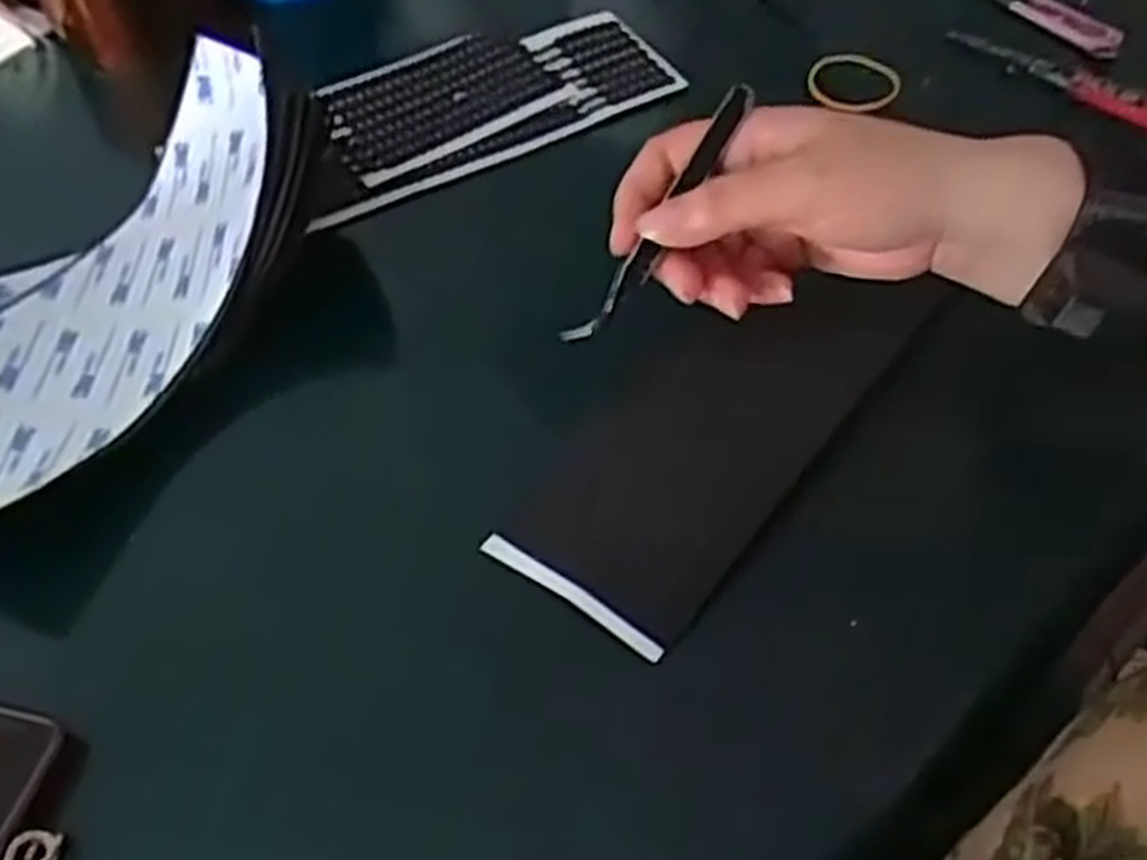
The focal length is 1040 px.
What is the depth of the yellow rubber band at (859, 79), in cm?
58.2
